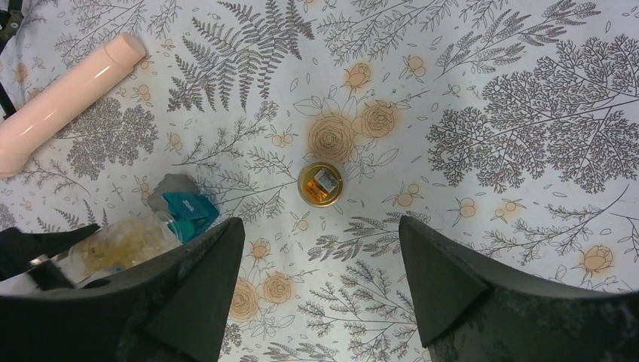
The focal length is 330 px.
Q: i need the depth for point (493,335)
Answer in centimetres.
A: Depth: 6.8 centimetres.
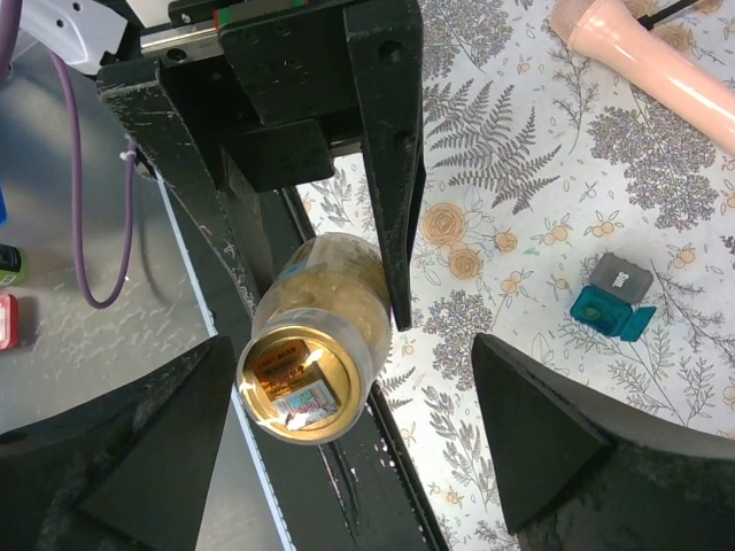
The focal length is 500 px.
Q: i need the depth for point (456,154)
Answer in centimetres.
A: Depth: 45.7 centimetres.
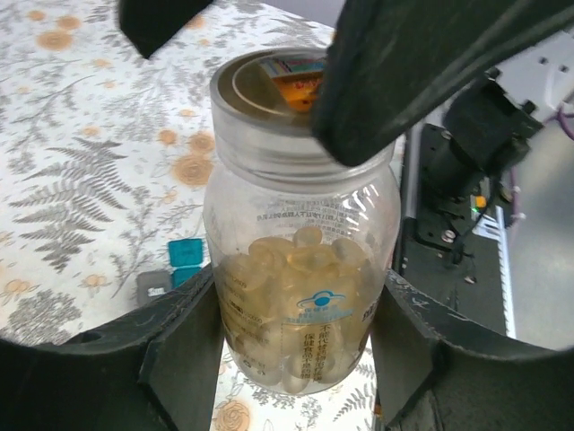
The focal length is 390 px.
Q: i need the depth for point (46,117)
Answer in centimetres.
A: Depth: 43.1 centimetres.
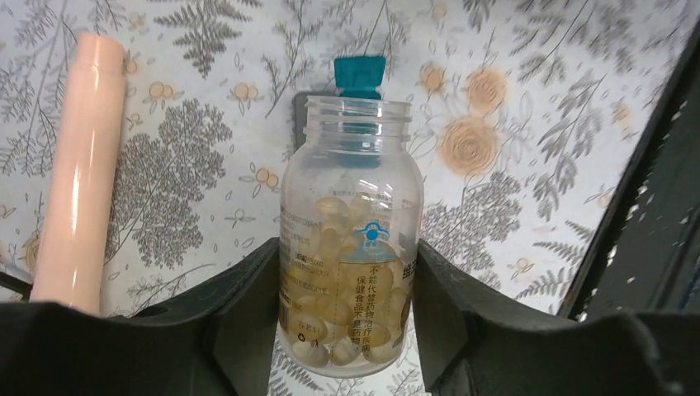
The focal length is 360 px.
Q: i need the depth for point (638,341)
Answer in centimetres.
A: Depth: 3.6 centimetres.
